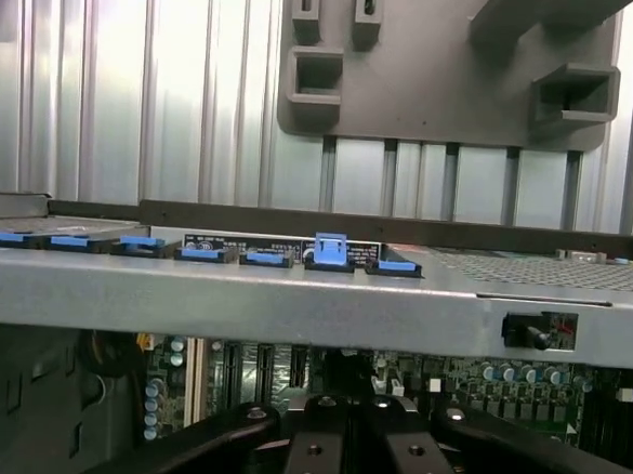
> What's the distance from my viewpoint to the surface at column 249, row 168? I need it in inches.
10.9 inches or so.
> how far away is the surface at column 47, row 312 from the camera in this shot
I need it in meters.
It's about 0.112 meters away.
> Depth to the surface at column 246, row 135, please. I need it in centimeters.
That's 27.7 centimeters.
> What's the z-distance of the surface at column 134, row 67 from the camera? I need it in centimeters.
27.6 centimeters from the camera.
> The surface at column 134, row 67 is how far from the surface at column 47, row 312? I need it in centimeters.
The distance is about 21.4 centimeters.
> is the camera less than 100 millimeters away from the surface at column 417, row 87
No
